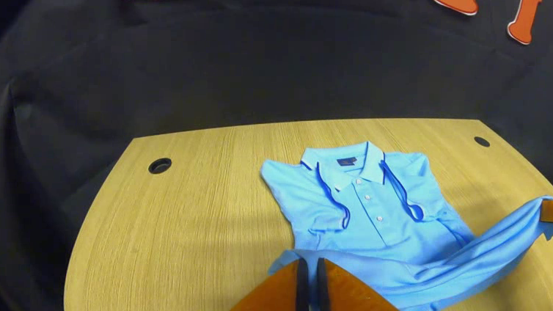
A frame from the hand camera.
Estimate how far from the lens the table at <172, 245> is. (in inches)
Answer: Around 12.2 inches.
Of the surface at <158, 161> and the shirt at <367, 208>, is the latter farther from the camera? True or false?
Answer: False.
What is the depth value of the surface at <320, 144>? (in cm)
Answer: Around 51.8 centimetres.
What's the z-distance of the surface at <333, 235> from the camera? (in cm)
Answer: Around 30.6 centimetres.
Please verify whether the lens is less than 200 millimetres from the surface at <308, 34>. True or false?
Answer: False.
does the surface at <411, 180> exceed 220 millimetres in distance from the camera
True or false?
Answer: True.
